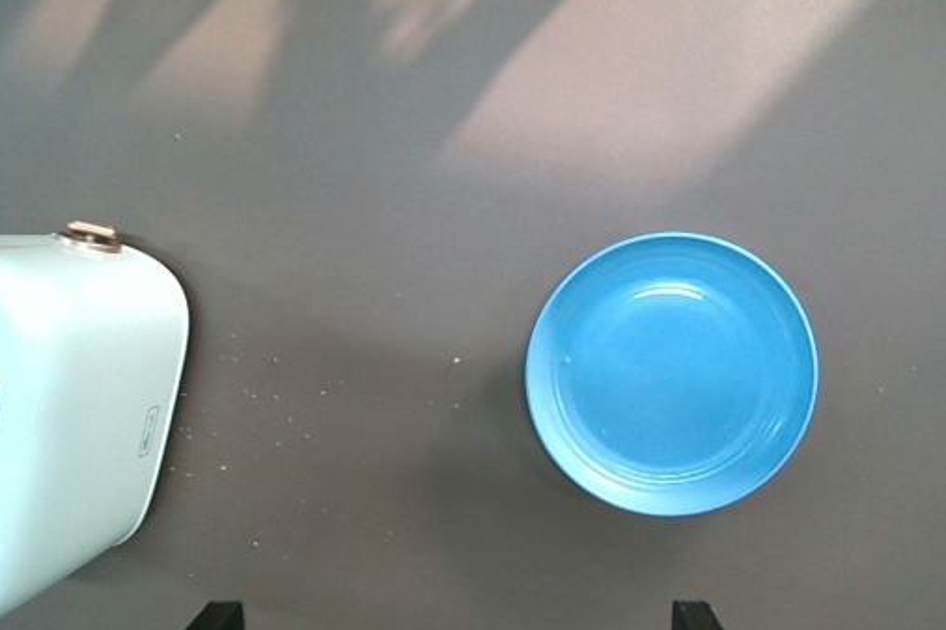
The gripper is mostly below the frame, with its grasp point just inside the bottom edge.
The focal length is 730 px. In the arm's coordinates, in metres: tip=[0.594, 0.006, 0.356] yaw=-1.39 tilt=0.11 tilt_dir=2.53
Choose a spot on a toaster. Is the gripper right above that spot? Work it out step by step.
Toaster: pixel (41, 340)
Where the gripper would land: (529, 351)
Offset right in the image ≈ -0.253 m
Offset up in the image ≈ 0.033 m
Image right, in the arm's axes = (cos(yaw), sin(yaw)) = (cos(-1.39), sin(-1.39)) = (0.180, -0.984)
Image up, in the arm's axes = (-sin(yaw), cos(yaw)) = (0.984, 0.180)
Move = offset right · image right + offset up · image up = -0.253 · (0.180, -0.984) + 0.033 · (0.984, 0.180) = (-0.013, 0.255) m
New position = tip + move = (0.594, 0.006) + (-0.013, 0.255) = (0.581, 0.261) m
Distance to move = √((-0.013)² + 0.255²) = 0.255 m
Lined up (within 0.02 m)? 0.255 ≥ 0.02, so no
